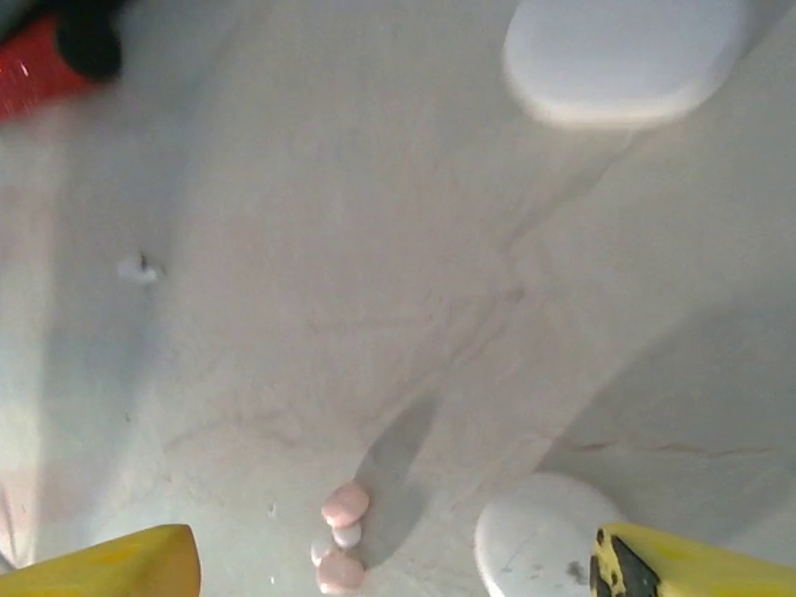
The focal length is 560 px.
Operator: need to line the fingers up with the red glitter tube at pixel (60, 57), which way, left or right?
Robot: Left!
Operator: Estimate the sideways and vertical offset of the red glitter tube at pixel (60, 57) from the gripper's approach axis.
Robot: Left by 18.3 centimeters; up by 7.9 centimeters.
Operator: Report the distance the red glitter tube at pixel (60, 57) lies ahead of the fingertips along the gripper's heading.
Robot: 27.8 centimeters.
